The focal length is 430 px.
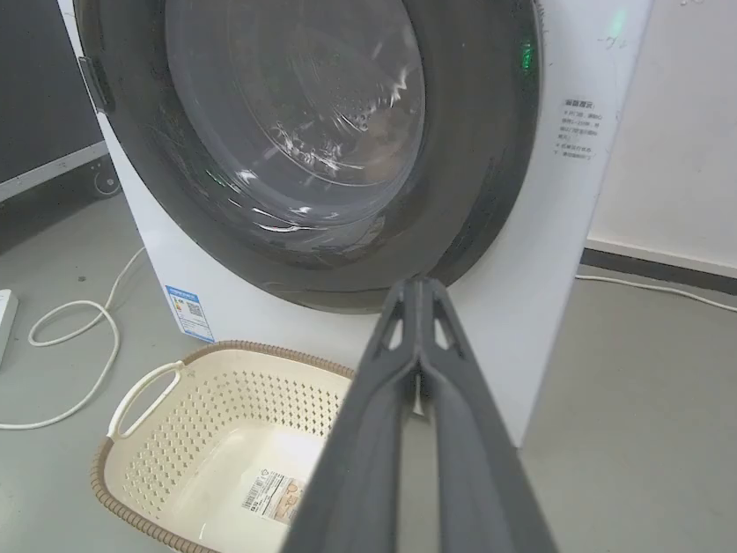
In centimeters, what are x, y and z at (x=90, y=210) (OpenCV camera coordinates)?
(-80.3, -19.3, 129.9)

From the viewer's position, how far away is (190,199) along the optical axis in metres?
0.540

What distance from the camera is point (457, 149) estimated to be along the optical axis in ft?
1.109

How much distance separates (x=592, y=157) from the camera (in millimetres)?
333

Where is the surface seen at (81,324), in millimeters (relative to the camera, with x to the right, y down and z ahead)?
(-568, 95, 896)

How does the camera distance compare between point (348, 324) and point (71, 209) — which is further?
point (71, 209)

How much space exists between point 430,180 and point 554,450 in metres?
0.476

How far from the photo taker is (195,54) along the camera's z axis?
0.485 meters

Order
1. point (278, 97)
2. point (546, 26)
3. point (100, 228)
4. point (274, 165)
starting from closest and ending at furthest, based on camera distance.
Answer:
point (546, 26), point (278, 97), point (274, 165), point (100, 228)

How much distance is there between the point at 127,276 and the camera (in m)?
1.024

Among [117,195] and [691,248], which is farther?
[117,195]

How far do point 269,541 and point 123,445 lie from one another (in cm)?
20.8

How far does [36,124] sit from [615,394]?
138.9 cm

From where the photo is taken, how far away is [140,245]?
1.124m

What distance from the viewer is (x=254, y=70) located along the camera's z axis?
47.5 centimetres

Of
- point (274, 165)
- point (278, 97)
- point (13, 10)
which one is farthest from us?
point (13, 10)

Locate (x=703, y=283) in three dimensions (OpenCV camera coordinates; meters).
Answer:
(0.720, 0.017, 0.856)

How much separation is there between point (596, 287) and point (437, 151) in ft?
2.355

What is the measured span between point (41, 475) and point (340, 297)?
0.526 metres

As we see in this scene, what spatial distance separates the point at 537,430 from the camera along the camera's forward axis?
2.112 ft

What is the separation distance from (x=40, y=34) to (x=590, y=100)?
1.249 meters

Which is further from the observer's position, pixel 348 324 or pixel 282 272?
pixel 348 324

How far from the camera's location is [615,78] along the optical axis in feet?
0.972
